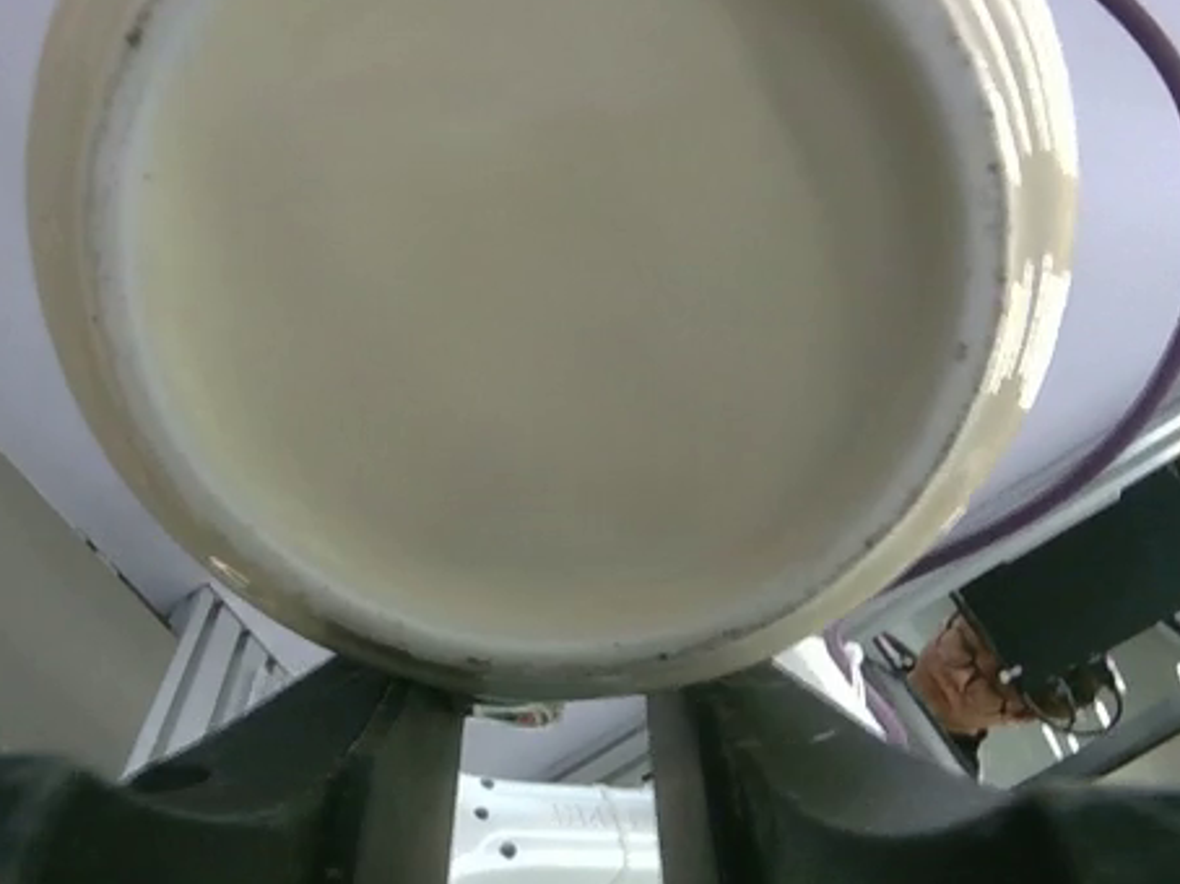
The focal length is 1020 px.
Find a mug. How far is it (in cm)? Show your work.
Position in the image: (552, 219)
Opposite edges: (37, 263), (1066, 263)
Span in the image = 1066 - 37 = 1029 px
Actual span ~ 9.3 cm
Depth = focal length * actual span / span in the image = 1020 * 9.3 / 1029 = 9.2 cm
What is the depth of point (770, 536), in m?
0.097
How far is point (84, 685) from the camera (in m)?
0.549
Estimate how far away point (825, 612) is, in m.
0.096
